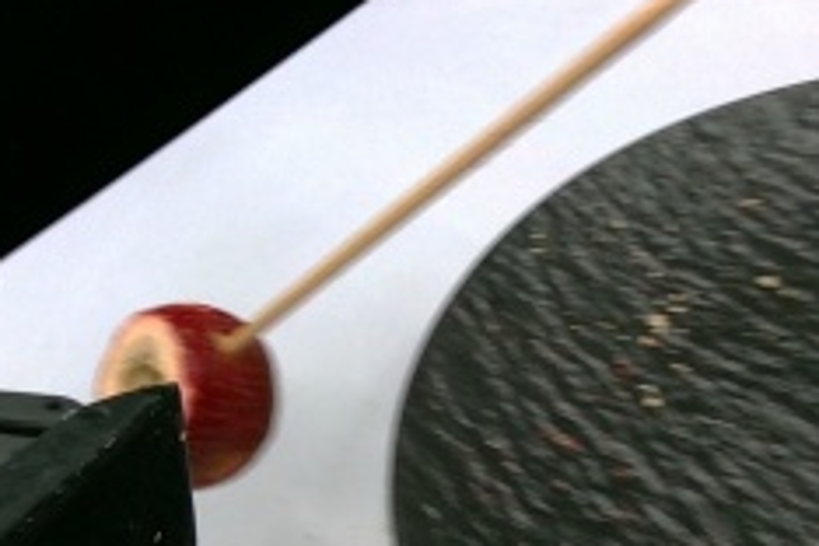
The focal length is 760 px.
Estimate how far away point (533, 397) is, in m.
0.19
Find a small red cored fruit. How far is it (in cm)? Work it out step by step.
Pixel: (166, 348)
Opposite edges: (127, 319), (260, 443)
Size in the image = sqrt((260 - 127)^2 + (443 - 319)^2) = 182 px
Physical size: about 2.9 cm
Distance = focal length * physical size / size in the image = 760 * 2.9 / 182 = 12.1 cm
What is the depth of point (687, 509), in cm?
16.3
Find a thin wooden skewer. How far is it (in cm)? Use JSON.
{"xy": [635, 26], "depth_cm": 31.9}
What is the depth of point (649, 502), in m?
0.17
